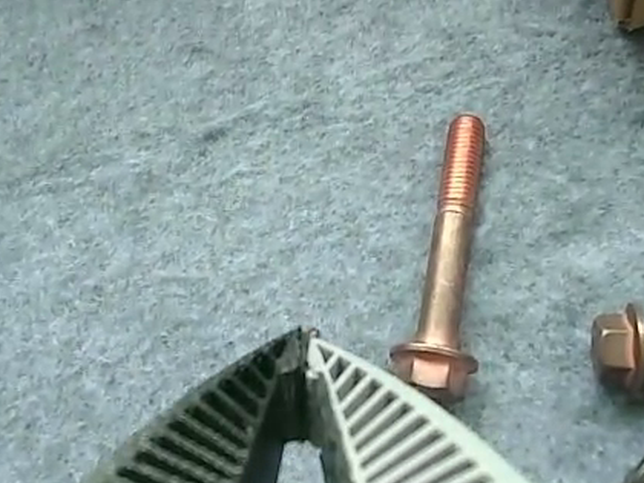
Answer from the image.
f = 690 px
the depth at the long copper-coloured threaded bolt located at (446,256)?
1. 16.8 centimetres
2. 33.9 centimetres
1
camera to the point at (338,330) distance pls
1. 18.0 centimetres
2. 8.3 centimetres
1
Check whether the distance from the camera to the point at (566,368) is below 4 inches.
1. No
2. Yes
1
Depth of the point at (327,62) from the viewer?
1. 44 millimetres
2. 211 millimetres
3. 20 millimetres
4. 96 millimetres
2
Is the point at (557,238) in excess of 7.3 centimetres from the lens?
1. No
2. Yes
2
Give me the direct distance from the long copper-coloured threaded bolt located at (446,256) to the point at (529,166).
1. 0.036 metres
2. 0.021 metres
1
